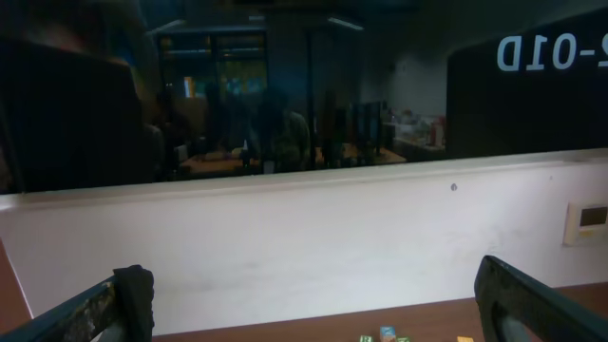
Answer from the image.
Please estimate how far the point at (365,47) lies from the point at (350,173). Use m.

0.308 m

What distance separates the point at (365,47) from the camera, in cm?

74.6 cm

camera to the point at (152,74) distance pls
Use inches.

27.5 in

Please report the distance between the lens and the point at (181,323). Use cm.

78.4 cm

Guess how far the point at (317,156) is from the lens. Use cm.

78.5 cm

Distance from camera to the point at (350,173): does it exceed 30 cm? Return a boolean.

true

